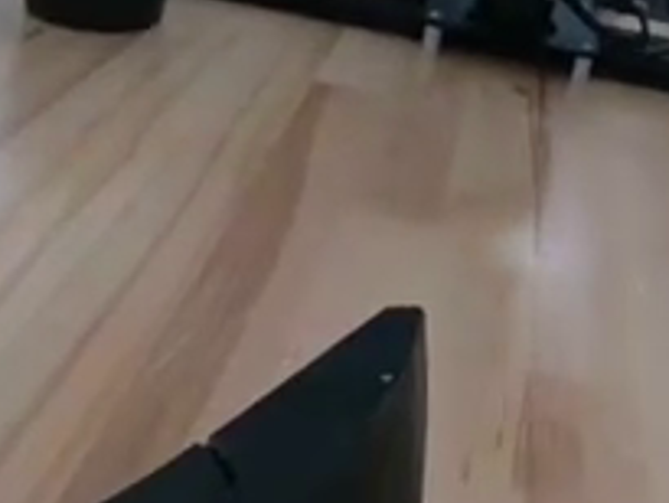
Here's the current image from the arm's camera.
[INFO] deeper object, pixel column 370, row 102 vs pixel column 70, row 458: pixel column 370, row 102
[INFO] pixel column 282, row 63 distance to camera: 68.1 cm
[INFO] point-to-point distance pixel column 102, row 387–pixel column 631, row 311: 23.0 cm
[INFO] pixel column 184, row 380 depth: 39.5 cm
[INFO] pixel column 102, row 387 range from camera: 38.7 cm
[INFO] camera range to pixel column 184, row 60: 66.2 cm
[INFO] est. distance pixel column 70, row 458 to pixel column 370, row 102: 34.5 cm
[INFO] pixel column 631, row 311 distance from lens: 47.2 cm
